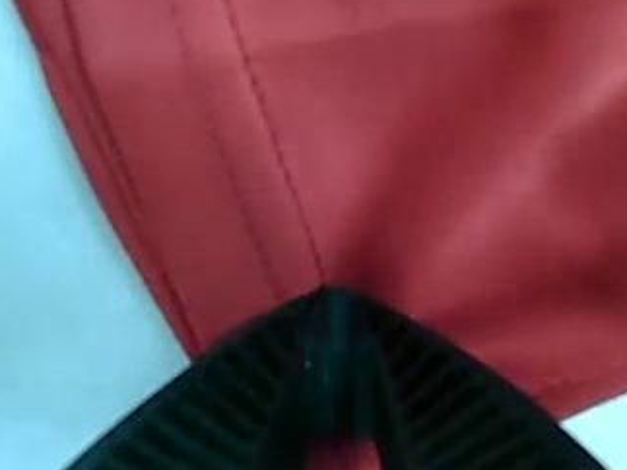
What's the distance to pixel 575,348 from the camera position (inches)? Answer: Its depth is about 5.2 inches.
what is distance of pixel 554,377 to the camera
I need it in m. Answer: Estimated at 0.134 meters.
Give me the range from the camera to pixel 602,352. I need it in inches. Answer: Its depth is about 5.2 inches.
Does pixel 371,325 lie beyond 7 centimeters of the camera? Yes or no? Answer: Yes
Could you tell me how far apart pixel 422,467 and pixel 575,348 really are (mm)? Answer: Roughly 48 millimeters in a straight line.
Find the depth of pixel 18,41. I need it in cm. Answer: Approximately 11.7 centimeters.
